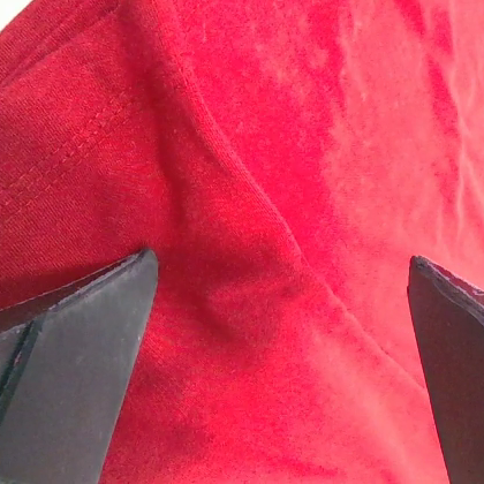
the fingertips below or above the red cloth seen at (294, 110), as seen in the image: Below.
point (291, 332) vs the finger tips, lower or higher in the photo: Lower.
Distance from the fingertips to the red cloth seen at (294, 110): 3 inches.
